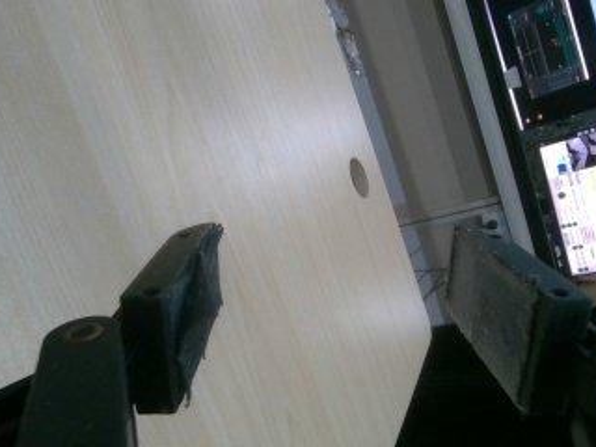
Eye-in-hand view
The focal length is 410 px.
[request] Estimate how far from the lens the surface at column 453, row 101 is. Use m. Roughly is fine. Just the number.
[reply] 1.7
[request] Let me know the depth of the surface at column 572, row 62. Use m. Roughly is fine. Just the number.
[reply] 1.6
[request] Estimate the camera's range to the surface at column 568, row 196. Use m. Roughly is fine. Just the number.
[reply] 1.6
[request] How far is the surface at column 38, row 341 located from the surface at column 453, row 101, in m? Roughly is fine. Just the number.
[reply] 1.8
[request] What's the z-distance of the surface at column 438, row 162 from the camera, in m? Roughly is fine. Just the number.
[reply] 1.8
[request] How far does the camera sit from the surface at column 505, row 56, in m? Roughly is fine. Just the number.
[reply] 1.7
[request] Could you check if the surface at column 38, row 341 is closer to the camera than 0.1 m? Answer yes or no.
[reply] No.
